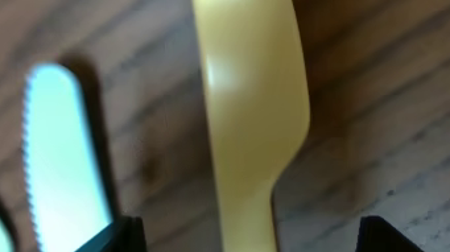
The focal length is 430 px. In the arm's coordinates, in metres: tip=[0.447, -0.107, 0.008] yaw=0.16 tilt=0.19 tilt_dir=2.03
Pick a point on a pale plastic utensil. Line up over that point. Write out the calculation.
Pale plastic utensil: pixel (250, 40)
Going straight down, the gripper lands at: (246, 206)
Gap right in the image ≈ 0.001 m
Gap up in the image ≈ 0.042 m
Image right, in the arm's axes = (cos(yaw), sin(yaw)) = (cos(0.16), sin(0.16)) = (0.987, 0.159)
Image up, in the arm's axes = (-sin(yaw), cos(yaw)) = (-0.159, 0.987)
Move = gap right * image right + gap up * image up = 0.001 * (0.987, 0.159) + 0.042 * (-0.159, 0.987) = (-0.006, 0.042) m
Target = tip + move = (0.447, -0.107) + (-0.006, 0.042) = (0.441, -0.065) m
Length of the move = sqrt((-0.006)^2 + 0.042^2) = 0.042 m
Lined up before moving (within 0.02 m)? 0.042 >= 0.02, so no
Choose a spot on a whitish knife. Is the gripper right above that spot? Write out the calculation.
Whitish knife: pixel (67, 198)
Going straight down, the gripper lands at: (246, 206)
Gap right in the image ≈ -0.045 m
Gap up in the image ≈ 0.001 m
Image right, in the arm's axes = (cos(yaw), sin(yaw)) = (cos(0.16), sin(0.16)) = (0.987, 0.159)
Image up, in the arm's axes = (-sin(yaw), cos(yaw)) = (-0.159, 0.987)
Move = gap right * image right + gap up * image up = -0.045 * (0.987, 0.159) + 0.001 * (-0.159, 0.987) = (-0.045, -0.006) m
Target = tip + move = (0.447, -0.107) + (-0.045, -0.006) = (0.402, -0.113) m
Length of the move = sqrt((-0.045)^2 + (-0.006)^2) = 0.045 m
Lined up (within 0.02 m)? 0.045 >= 0.02, so no
